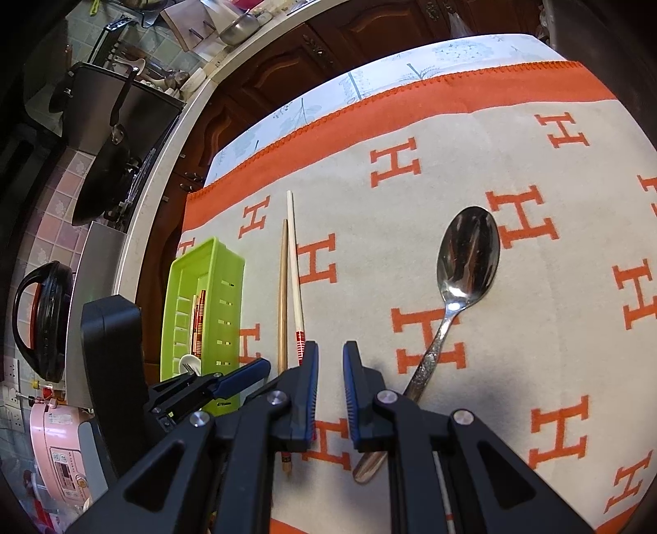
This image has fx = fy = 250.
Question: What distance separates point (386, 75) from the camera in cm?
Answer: approximately 24.8 centimetres

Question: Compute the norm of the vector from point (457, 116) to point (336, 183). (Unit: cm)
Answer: approximately 13.9 centimetres

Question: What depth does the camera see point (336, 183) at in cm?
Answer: approximately 22.8 centimetres

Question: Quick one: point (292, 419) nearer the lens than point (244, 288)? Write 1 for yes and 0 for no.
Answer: 1

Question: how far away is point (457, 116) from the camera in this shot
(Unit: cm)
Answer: approximately 17.4 centimetres

